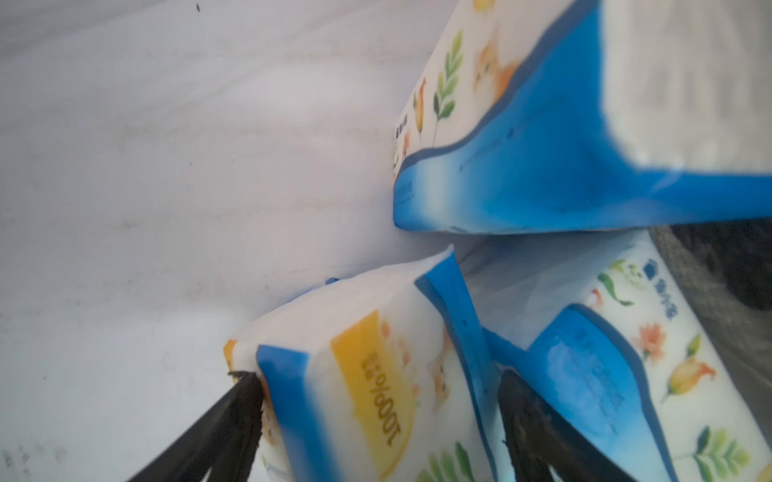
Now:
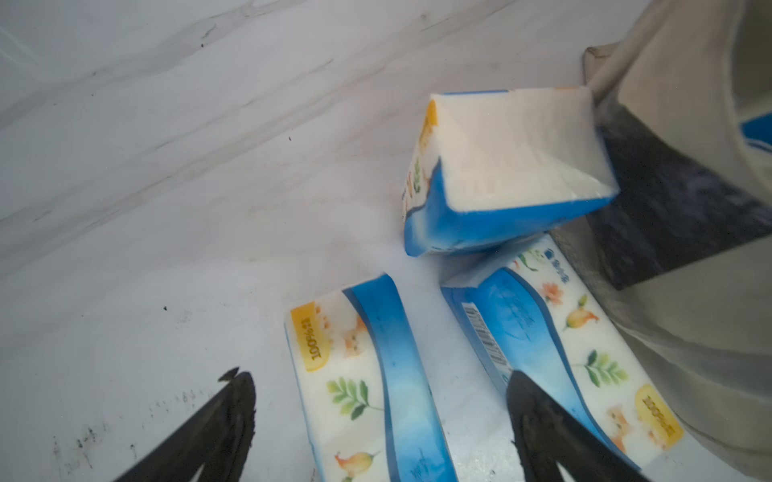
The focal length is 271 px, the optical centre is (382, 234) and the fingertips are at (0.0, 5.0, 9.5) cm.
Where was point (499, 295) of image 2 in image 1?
[571, 360]
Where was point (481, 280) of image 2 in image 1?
[535, 331]
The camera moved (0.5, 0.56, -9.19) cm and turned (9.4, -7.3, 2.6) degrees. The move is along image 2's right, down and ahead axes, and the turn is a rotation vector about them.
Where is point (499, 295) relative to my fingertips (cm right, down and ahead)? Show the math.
In image 1: (571, 360)
Lens distortion: small
Corrected for the turn = (571, 360) rotated by (-9.4, 7.3, -2.6) degrees = (660, 426)
Shift in x = 660 - 499 = 161 px
Pixels from centre = 660 - 382 = 278 px
Depth = (focal length * move right - pixels from centre * move ahead) / shift = (271 * 0.5 - 278 * (-9.19)) / 161 = (135.5 - (-2554.82)) / 161 = 2690.32 / 161 = 16.7 cm
Right of the camera ~ 7.3 cm
Down from the camera ~ 3.5 cm
Offset = (right, down, depth) - fingertips = (7.3, 3.5, 16.7) - (0.0, 5.0, 9.5) = (7.3, -1.5, 7.2) cm
Between the fingers? no
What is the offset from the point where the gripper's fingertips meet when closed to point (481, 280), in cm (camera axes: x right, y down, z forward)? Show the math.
In image 1: (535, 331)
Lens distortion: small
Corrected for the turn = (535, 331) rotated by (-9.4, 7.3, -2.6) degrees = (606, 388)
Shift in x = 606 - 481 = 125 px
Pixels from centre = 606 - 382 = 224 px
Depth = (focal length * move right - pixels from centre * move ahead) / shift = (271 * 0.5 - 224 * (-9.19)) / 125 = (135.5 - (-2058.56)) / 125 = 2194.06 / 125 = 17.6 cm
Right of the camera ~ 6.4 cm
Down from the camera ~ 2.8 cm
Offset = (right, down, depth) - fingertips = (6.4, 2.8, 17.6) - (0.0, 5.0, 9.5) = (6.4, -2.2, 8.1) cm
Between the fingers? no
